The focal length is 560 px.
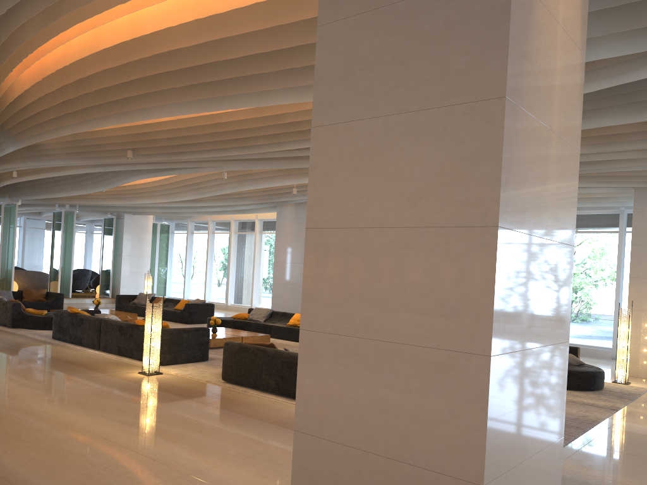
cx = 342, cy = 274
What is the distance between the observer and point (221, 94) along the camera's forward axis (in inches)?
254

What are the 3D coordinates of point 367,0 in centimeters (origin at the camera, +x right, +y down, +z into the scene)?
(14, -158, 323)

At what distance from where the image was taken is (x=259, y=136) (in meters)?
8.83

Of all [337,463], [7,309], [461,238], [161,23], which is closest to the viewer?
[461,238]

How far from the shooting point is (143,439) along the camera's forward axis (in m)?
5.09

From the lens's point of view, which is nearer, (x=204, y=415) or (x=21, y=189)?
(x=204, y=415)

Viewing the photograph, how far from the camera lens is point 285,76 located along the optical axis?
6.03m

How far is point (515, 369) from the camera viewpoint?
2.94m

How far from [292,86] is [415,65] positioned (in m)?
3.57

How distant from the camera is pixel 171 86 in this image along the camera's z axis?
653 centimetres

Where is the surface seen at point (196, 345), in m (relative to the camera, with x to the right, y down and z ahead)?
(-2.41, 1.17, 9.24)

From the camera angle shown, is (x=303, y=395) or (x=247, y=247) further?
(x=247, y=247)

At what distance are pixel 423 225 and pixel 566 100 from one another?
1.31m

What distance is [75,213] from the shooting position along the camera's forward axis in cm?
2060

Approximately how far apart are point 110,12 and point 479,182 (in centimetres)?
467

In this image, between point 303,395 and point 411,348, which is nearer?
point 411,348

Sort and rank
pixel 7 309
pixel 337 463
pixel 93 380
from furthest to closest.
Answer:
pixel 7 309 > pixel 93 380 > pixel 337 463

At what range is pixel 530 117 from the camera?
2955mm

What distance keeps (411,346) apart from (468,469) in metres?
0.67

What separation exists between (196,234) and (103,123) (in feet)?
51.0

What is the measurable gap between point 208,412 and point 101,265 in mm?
18258

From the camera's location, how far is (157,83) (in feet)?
21.8

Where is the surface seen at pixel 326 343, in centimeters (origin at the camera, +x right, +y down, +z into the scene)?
(-9, 41, 332)
